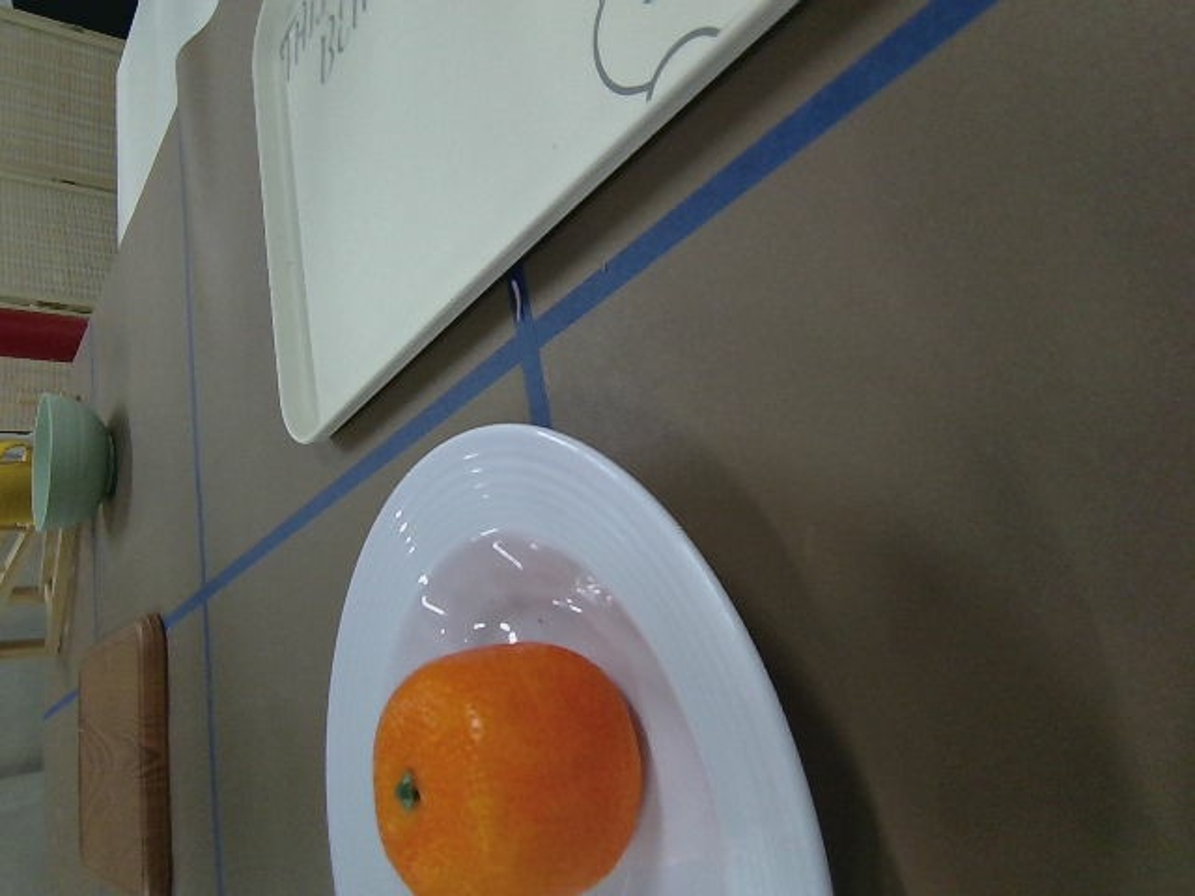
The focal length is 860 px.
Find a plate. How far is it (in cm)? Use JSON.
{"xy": [516, 536], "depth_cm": 23.6}
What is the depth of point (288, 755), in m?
0.450
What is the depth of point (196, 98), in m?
0.622
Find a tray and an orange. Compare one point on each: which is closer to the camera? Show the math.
Tray: pixel (434, 131), depth ≈ 33.9 cm
Orange: pixel (508, 766), depth ≈ 19.7 cm
Compare the depths: 19.7 < 33.9
Answer: orange
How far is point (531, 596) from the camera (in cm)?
25.3
